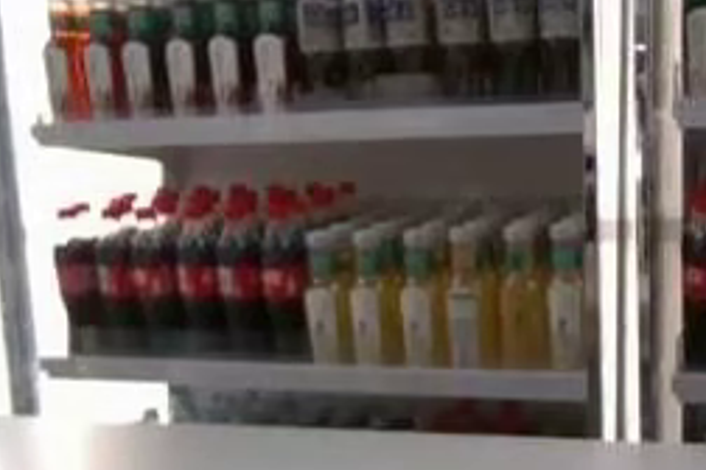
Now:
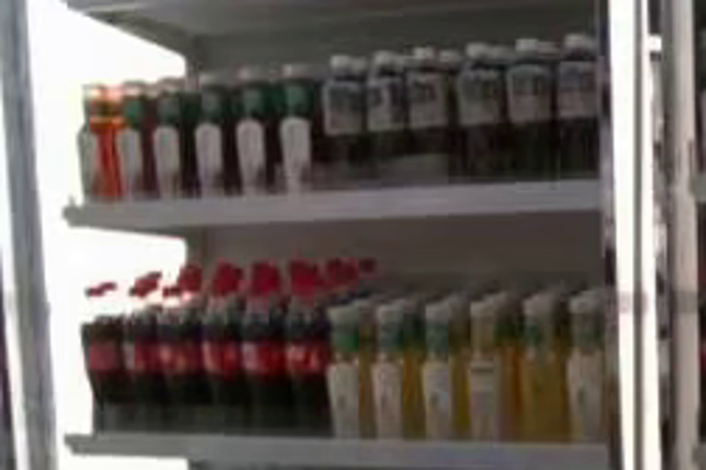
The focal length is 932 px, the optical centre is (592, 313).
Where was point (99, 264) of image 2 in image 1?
[69, 185]
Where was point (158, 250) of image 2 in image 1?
[131, 171]
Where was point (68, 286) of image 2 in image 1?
[40, 207]
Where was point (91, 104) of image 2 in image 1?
[57, 18]
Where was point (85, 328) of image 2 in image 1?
[58, 251]
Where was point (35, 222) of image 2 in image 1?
[6, 141]
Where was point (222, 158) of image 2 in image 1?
[195, 75]
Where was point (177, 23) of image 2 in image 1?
out of view
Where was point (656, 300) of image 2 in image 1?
[639, 228]
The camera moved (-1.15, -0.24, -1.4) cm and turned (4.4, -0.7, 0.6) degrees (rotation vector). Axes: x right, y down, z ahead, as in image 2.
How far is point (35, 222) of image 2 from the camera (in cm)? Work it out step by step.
Same point in image 1: (6, 141)
Lens distortion: small
Corrected for the turn = (6, 141) rotated by (-4.4, 0.7, -0.6) degrees = (27, 221)
Parallax in x = 27 - 35 = -8 px, too small to triangulate
Depth ≈ 218.8 cm
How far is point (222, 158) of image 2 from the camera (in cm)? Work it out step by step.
Same point in image 1: (195, 75)
Lens distortion: small
Corrected for the turn = (195, 75) rotated by (-4.4, 0.7, -0.6) degrees = (213, 155)
Parallax in x = 213 - 222 = -9 px, too small to triangulate
Depth ≈ 142.4 cm
